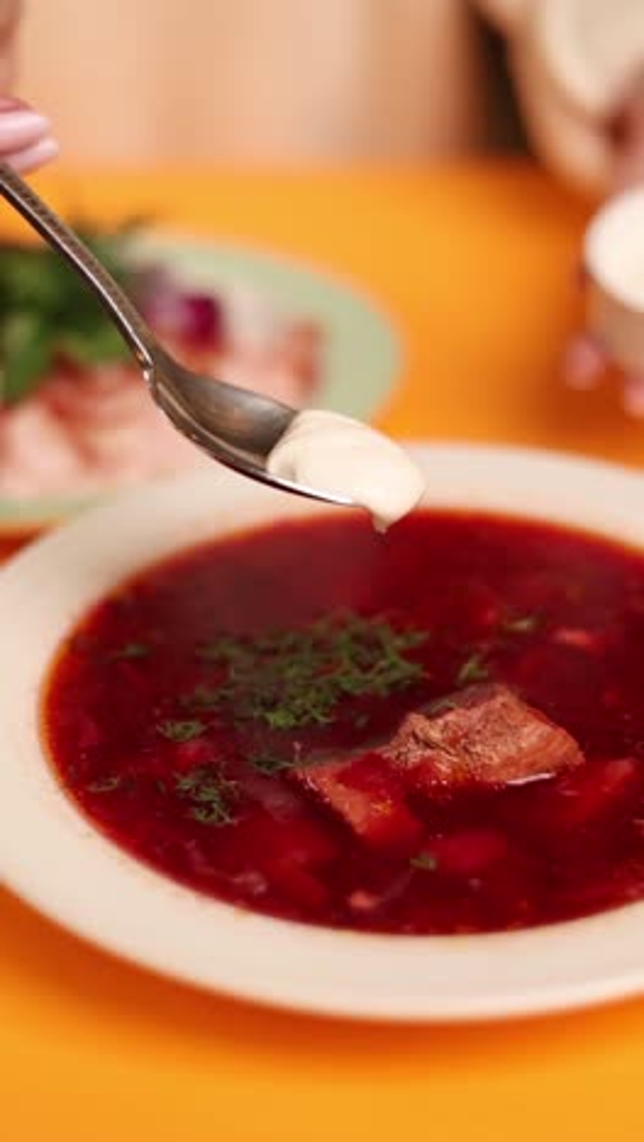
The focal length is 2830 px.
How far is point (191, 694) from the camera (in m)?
0.741
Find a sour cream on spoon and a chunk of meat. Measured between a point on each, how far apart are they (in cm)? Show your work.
Sour cream on spoon: at (350, 464), depth ≈ 72.4 cm
Chunk of meat: at (481, 743), depth ≈ 69.3 cm
Difference across the image ≈ 7.6 cm
Depth difference = 72.4 - 69.3 = 3.1 cm
Total distance = √(difference across the image² + depth difference²) = √(7.6² + 3.1²) = 8.2 cm
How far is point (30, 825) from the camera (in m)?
0.674
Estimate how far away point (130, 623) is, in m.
0.782
